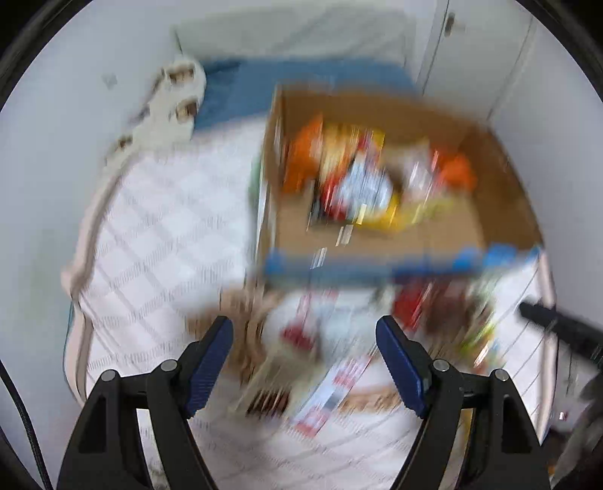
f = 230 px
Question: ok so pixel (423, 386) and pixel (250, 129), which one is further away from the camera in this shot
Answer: Pixel (250, 129).

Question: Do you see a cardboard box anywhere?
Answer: Yes.

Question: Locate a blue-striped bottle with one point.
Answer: No blue-striped bottle in view.

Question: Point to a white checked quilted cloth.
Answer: (158, 226)

